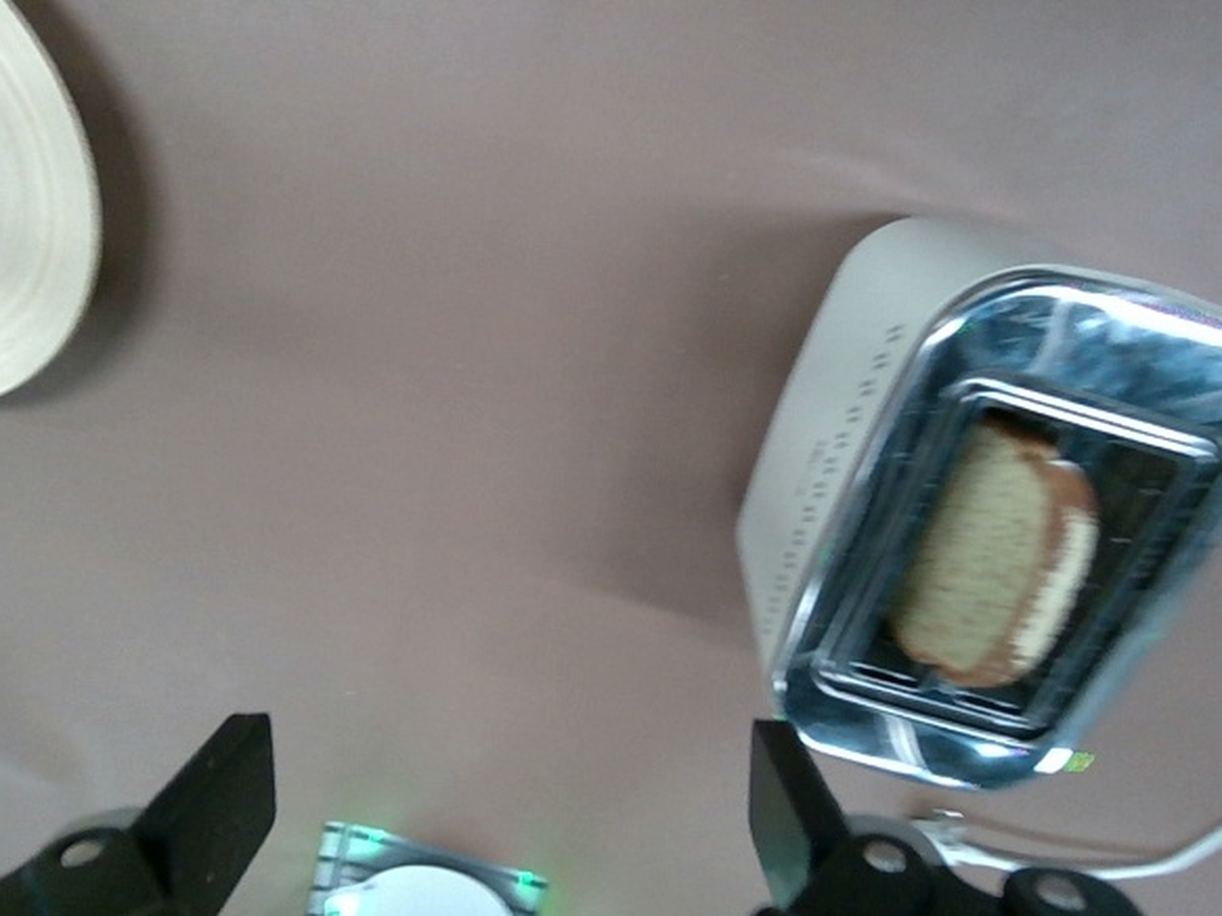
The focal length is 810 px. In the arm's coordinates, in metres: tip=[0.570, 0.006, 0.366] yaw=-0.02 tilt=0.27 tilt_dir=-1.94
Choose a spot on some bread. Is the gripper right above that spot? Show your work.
Bread: at (1002, 558)
Going straight down, the gripper lands at: (604, 324)
Error right in the image ≈ 0.169 m
Error up in the image ≈ -0.047 m
Image right, in the arm's axes = (cos(yaw), sin(yaw)) = (cos(-0.02), sin(-0.02)) = (1.000, -0.020)
Image up, in the arm's axes = (-sin(yaw), cos(yaw)) = (0.020, 1.000)
Move = error right · image right + error up · image up = 0.169 · (1.000, -0.020) + (-0.047) · (0.020, 1.000) = (0.168, -0.050) m
Target = tip + move = (0.570, 0.006) + (0.168, -0.050) = (0.738, -0.044) m
Length of the move = √(0.168² + (-0.050)²) = 0.175 m
Lined up (within 0.02 m)? 0.175 ≥ 0.02, so no
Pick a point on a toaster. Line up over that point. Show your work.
Toaster: at (948, 332)
Going straight down, the gripper lands at: (604, 324)
Error right in the image ≈ 0.142 m
Error up in the image ≈ 0.039 m
Image right, in the arm's axes = (cos(yaw), sin(yaw)) = (cos(-0.02), sin(-0.02)) = (1.000, -0.020)
Image up, in the arm's axes = (-sin(yaw), cos(yaw)) = (0.020, 1.000)
Move = error right · image right + error up · image up = 0.142 · (1.000, -0.020) + 0.039 · (0.020, 1.000) = (0.143, 0.036) m
Target = tip + move = (0.570, 0.006) + (0.143, 0.036) = (0.713, 0.042) m
Length of the move = √(0.143² + 0.036²) = 0.147 m
Lined up to begin with (within 0.02 m)? 0.147 ≥ 0.02, so no
